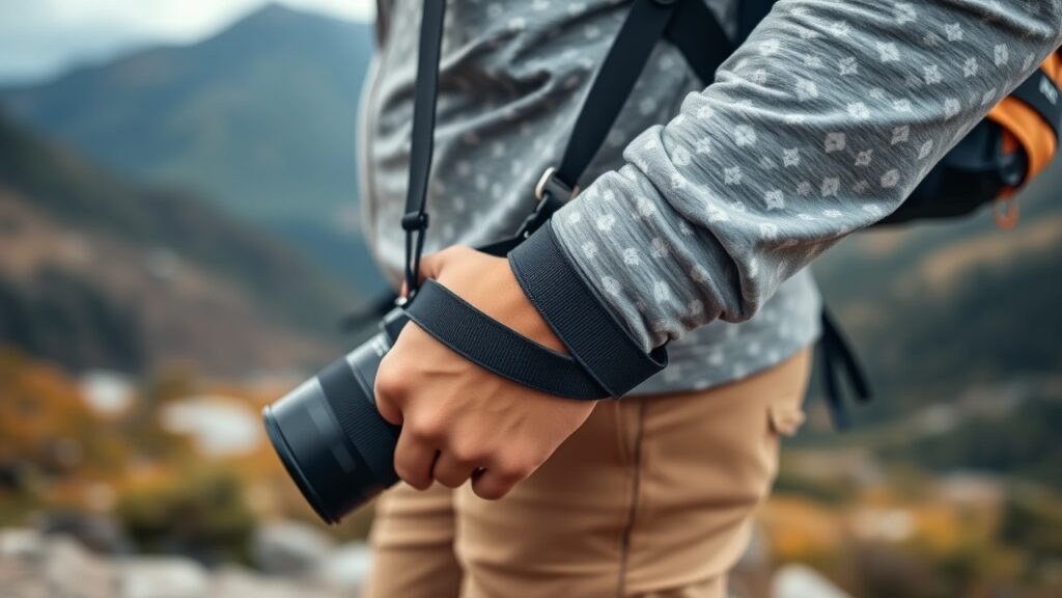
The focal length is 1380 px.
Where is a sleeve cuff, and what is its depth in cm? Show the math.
Position in the image: (581, 316)
Opposite edges: (522, 244), (636, 384)
Span in the image = √((636 - 522)² + (384 - 244)²) = 181 px
Actual span ≈ 8.7 cm
Distance from the camera = focal length · actual span / span in the image = 1380 · 8.7 / 181 = 66.3 cm
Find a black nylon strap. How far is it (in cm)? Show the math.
Position in the image: (499, 346)
Opposite edges: (412, 301), (604, 397)
Span in the image = √((604 - 412)² + (397 - 301)²) = 215 px
Actual span ≈ 10.3 cm
Distance from the camera = focal length · actual span / span in the image = 1380 · 10.3 / 215 = 66.1 cm
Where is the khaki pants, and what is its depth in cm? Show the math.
Position in the image: (605, 504)
Opposite edges: (368, 587), (802, 420)
Span in the image = √((802 - 368)² + (587 - 420)²) = 465 px
Actual span ≈ 26.8 cm
Distance from the camera = focal length · actual span / span in the image = 1380 · 26.8 / 465 = 79.5 cm
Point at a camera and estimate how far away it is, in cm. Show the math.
Position in the image: (339, 429)
Opposite edges: (317, 514), (392, 309)
Span in the image = √((392 - 317)² + (514 - 309)²) = 218 px
Actual span ≈ 11.6 cm
Distance from the camera = focal length · actual span / span in the image = 1380 · 11.6 / 218 = 73.4 cm
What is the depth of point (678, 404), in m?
0.784
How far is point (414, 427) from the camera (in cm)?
67.1
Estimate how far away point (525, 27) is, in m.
0.747
